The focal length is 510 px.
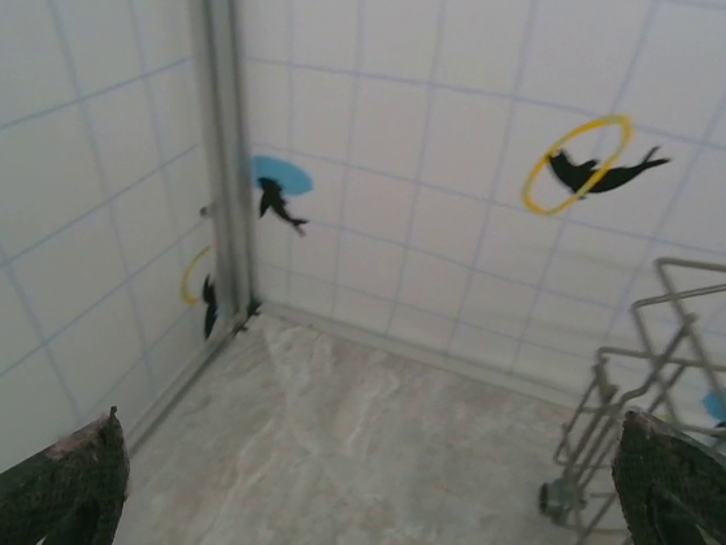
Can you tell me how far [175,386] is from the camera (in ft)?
1.755

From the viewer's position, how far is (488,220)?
488 millimetres

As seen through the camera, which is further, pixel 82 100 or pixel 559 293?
pixel 559 293

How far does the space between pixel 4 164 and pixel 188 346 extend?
312mm

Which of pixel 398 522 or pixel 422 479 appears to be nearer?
pixel 398 522

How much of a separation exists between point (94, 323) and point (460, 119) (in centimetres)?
36.1

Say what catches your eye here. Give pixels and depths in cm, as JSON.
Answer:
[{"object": "metal corner post", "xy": [226, 135], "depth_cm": 50.0}]

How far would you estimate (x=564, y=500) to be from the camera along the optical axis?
1.365 ft

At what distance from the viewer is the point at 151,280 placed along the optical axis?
1.604 feet

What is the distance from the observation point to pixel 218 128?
1.633 feet

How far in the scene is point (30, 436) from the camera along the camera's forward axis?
1.304 feet

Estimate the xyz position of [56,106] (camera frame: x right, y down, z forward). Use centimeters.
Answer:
(-20.7, -11.2, 34.1)

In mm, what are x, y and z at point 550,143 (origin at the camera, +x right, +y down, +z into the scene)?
(159, -109, 429)

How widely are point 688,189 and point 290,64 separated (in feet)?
1.185

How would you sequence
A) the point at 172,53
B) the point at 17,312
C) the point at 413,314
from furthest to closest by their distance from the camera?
the point at 413,314 → the point at 172,53 → the point at 17,312

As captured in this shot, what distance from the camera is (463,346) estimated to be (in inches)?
23.08

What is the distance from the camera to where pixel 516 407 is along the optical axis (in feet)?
1.709

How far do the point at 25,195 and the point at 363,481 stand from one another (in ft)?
1.121
